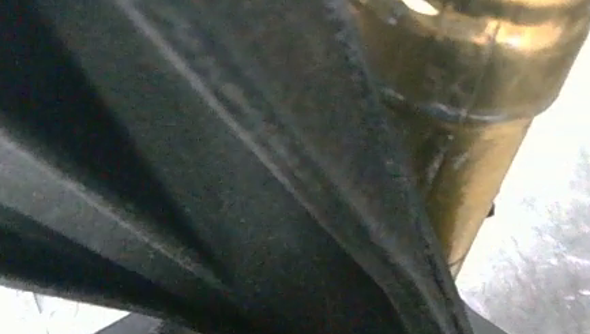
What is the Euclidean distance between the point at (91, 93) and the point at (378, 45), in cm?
approx. 3.5 centimeters
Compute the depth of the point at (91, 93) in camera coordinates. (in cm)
approx. 5.3 centimeters
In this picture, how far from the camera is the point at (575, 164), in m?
approx. 0.221 meters
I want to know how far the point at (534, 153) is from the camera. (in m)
approx. 0.236 meters
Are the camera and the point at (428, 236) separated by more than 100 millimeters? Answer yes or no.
no
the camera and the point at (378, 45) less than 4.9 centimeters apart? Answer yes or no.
no
